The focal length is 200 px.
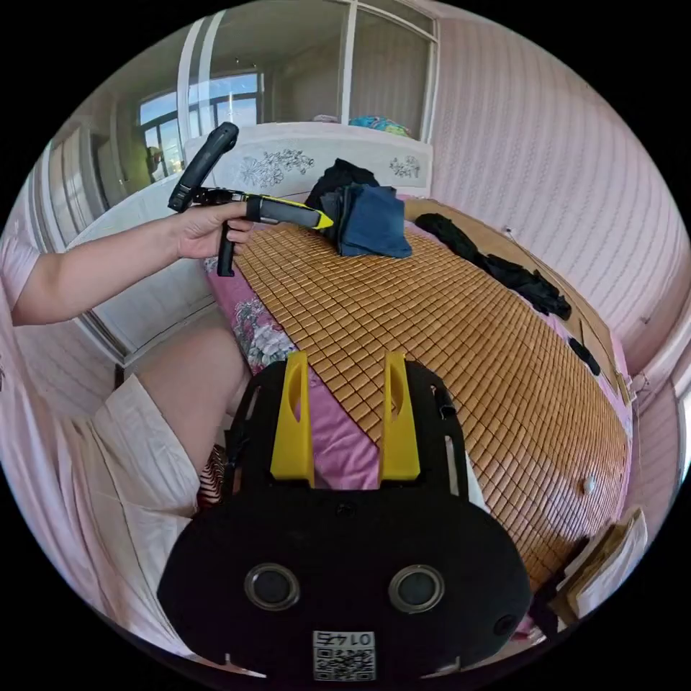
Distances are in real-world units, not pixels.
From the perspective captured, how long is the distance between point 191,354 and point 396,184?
1.657 m

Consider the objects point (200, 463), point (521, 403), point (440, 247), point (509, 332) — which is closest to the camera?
point (200, 463)

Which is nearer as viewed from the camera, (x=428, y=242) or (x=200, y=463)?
(x=200, y=463)

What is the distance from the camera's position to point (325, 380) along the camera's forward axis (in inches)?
15.34

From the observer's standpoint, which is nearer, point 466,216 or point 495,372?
point 495,372

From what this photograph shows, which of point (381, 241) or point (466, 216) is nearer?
point (381, 241)

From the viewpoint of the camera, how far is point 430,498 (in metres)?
0.045

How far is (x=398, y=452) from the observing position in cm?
6.4

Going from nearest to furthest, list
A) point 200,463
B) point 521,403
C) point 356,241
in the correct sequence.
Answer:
1. point 200,463
2. point 521,403
3. point 356,241

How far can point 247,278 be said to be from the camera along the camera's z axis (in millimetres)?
571

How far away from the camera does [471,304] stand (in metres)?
0.562

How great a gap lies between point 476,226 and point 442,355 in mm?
1360

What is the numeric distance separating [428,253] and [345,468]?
2.671 ft

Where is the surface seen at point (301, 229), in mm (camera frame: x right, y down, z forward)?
(-203, -543, 789)

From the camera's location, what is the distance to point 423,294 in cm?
56.6

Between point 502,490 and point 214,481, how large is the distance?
561 millimetres

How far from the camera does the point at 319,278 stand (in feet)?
1.891

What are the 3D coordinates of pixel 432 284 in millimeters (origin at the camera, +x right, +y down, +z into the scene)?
(281, -218, 602)

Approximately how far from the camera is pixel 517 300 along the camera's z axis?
0.613 meters

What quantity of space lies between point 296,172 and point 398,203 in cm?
63.4

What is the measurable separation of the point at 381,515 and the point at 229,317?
0.592m

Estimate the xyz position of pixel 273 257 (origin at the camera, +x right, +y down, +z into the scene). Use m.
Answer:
(-0.259, -0.335, 0.646)

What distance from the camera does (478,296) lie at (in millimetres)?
593
